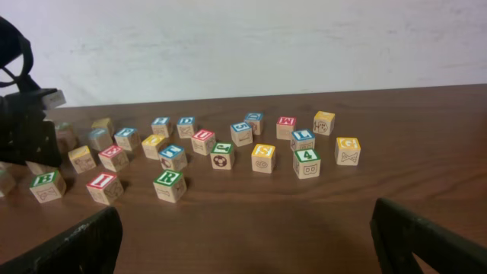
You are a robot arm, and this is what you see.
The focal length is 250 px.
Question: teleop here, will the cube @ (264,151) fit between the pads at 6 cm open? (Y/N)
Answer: Y

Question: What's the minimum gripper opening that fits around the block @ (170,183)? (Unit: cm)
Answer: I'd put it at 3.9 cm.

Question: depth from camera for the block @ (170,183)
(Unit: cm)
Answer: I'd say 32.0 cm.

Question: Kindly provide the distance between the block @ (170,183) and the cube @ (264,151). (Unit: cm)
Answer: Straight line: 13.9 cm.

